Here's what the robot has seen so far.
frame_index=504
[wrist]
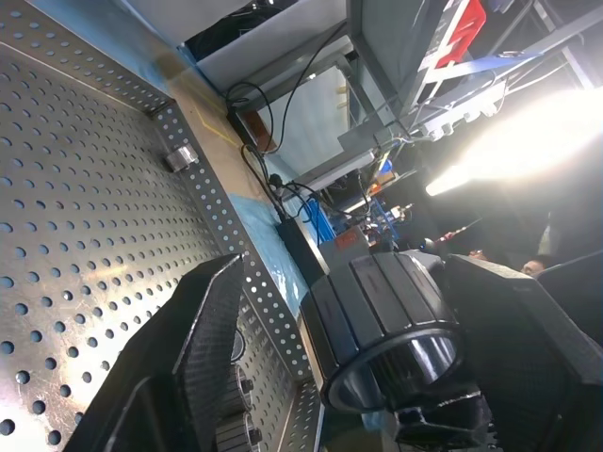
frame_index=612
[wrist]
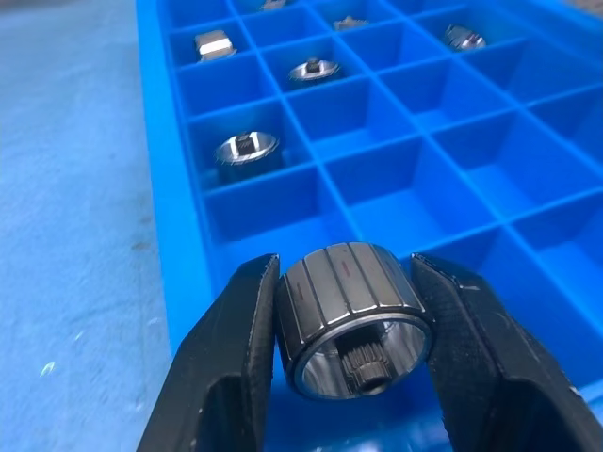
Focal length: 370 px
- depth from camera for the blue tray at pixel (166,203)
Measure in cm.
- 12.2 cm.
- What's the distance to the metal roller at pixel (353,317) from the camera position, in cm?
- 7.6 cm.
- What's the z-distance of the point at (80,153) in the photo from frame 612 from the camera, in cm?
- 23.0 cm.
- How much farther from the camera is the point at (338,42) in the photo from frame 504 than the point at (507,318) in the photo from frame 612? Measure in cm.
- 99.2 cm.
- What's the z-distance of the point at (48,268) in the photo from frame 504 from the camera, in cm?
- 19.7 cm.
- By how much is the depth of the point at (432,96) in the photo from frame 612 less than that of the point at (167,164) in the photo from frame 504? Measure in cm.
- 22.3 cm.
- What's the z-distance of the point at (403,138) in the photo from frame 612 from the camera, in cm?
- 16.4 cm.
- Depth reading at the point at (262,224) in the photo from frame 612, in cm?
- 17.1 cm.
